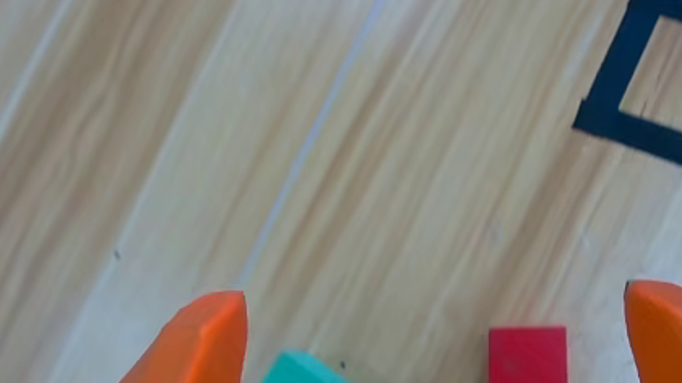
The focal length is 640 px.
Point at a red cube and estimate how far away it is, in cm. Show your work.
Location: (526, 354)
Edge pixels: (489, 365), (565, 365)
Size in pixels = 565 - 489 = 76 px
True size: about 3.8 cm
Depth = focal length * true size / size in pixels = 640 * 3.8 / 76 = 32.0 cm
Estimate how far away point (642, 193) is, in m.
0.36
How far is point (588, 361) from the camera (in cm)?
35.7
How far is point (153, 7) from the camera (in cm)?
47.4
